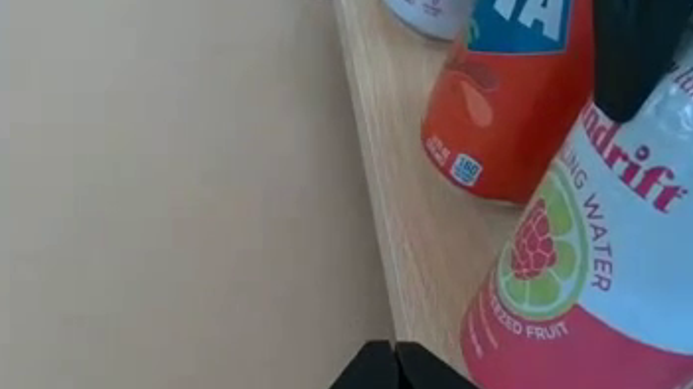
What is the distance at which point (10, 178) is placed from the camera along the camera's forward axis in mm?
272

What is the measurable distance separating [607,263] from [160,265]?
0.176 m

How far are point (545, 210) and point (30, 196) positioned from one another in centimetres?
21.0

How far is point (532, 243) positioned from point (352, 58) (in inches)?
6.02

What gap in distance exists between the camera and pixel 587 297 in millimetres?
162

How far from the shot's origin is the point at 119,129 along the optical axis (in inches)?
11.92

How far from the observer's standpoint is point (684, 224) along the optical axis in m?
0.141

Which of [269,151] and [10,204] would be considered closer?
[10,204]

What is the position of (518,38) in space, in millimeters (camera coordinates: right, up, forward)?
(53, 48, 205)

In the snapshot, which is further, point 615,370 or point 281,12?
point 281,12

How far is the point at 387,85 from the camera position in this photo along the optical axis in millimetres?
292

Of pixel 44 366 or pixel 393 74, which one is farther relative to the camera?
pixel 393 74

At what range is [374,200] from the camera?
0.852ft

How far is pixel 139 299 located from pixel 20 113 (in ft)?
0.374

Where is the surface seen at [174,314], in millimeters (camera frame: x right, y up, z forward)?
(-67, -47, 247)

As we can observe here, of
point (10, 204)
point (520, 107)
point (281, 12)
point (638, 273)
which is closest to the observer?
point (638, 273)

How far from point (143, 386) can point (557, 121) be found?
17.1cm

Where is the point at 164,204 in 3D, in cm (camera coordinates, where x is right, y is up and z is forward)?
(-8.0, -0.5, 28.1)

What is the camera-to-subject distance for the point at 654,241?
0.146 m

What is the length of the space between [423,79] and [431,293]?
0.365ft

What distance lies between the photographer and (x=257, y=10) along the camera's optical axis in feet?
1.250

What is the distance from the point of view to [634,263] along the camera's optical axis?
0.150 m

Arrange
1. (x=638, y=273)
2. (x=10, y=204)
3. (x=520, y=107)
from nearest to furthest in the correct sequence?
1. (x=638, y=273)
2. (x=520, y=107)
3. (x=10, y=204)
